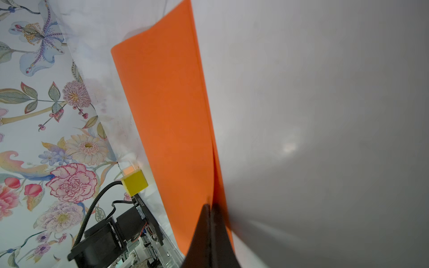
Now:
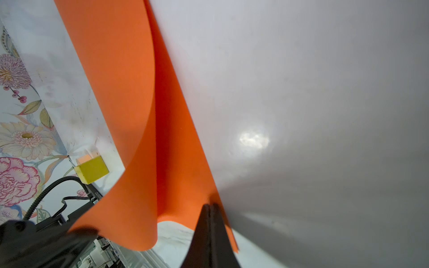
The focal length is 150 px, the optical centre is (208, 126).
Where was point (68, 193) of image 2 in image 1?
[117, 197]
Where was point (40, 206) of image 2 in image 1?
[97, 205]
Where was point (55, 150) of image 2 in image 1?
[108, 157]
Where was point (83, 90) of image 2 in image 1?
[126, 112]
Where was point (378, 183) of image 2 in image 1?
out of view
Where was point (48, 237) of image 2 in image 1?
moved
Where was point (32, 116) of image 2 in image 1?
[91, 129]
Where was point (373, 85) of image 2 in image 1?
out of view
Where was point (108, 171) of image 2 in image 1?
[147, 184]
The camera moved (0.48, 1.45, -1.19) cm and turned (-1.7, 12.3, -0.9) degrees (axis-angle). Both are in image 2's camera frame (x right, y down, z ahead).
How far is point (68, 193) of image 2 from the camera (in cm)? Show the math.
Same point in image 1: (117, 197)
Lens distortion: small, but non-square pixels can throw off triangulation
Depth by eye ≈ 57.7 cm
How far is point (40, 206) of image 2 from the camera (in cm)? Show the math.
Same point in image 1: (97, 205)
Lens distortion: small, but non-square pixels can throw off triangulation
Depth by eye ≈ 52.5 cm
